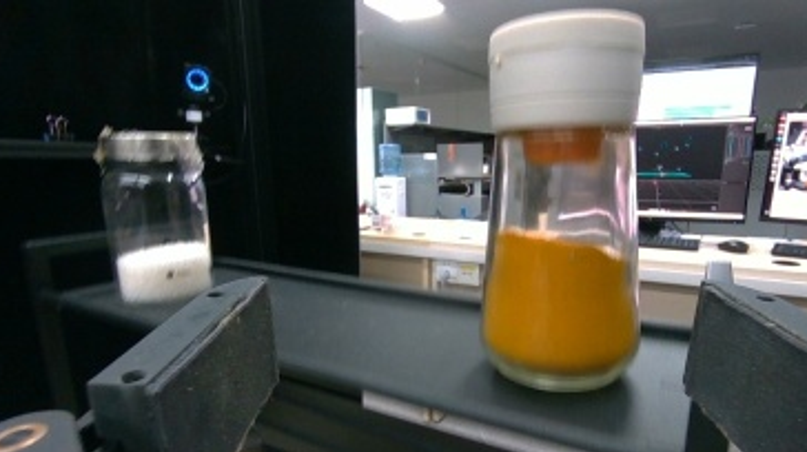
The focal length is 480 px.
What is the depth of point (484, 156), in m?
5.172
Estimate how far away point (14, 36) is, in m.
0.961
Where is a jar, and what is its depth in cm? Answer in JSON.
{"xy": [149, 160], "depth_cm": 27.2}
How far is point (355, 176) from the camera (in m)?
1.669
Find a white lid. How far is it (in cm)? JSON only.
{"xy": [566, 54], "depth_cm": 15.3}
